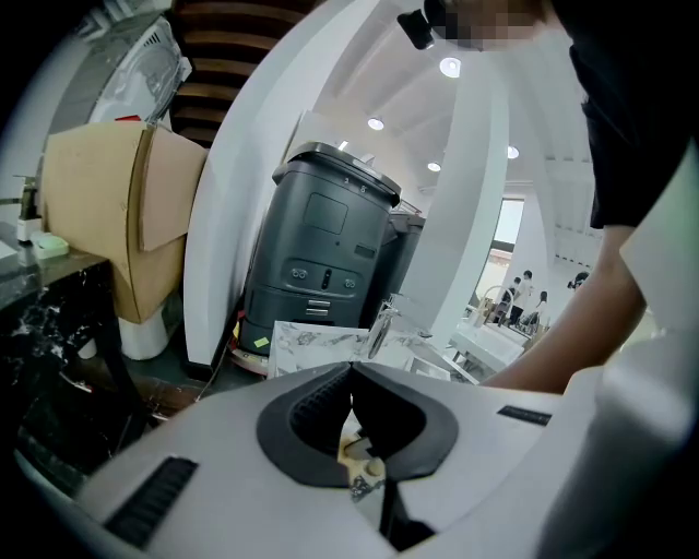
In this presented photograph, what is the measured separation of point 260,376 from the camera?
25.76 inches

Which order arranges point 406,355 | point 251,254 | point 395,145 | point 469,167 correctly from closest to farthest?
point 406,355 → point 469,167 → point 251,254 → point 395,145

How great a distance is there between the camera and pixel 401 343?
48.4cm

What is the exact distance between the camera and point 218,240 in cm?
45.2

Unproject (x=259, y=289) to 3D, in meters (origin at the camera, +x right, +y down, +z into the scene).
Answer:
(-0.357, 0.031, 0.611)

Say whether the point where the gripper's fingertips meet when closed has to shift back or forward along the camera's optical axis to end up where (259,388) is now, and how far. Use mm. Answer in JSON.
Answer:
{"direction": "back", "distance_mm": 43}

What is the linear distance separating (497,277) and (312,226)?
19.693ft

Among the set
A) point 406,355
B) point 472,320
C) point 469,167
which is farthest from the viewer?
point 472,320

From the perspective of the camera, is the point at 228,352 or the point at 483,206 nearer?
the point at 483,206

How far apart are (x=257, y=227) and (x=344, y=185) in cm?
94.0

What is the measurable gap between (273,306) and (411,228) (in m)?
0.864

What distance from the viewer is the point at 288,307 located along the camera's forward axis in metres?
0.642

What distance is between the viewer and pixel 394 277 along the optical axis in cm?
104.2

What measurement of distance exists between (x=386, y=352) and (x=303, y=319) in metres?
0.389

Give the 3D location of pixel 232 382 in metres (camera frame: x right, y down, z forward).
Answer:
(-0.500, 0.431, 0.555)

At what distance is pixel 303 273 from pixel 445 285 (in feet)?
1.776

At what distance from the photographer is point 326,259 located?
648 millimetres

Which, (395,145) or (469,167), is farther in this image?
(395,145)

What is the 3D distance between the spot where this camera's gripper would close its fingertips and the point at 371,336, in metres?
0.274

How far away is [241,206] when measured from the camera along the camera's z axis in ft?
1.986

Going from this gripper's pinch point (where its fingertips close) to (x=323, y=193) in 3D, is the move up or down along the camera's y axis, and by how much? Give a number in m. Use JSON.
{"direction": "up", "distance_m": 0.380}

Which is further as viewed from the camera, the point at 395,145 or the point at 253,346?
the point at 395,145

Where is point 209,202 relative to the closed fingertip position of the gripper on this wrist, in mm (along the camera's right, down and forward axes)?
(-415, -286, 258)

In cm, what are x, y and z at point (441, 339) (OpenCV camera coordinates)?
(39.9, 24.5, 63.6)

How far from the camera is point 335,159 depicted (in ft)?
1.652

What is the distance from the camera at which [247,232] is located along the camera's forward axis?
866mm

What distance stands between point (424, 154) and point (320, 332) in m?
5.802
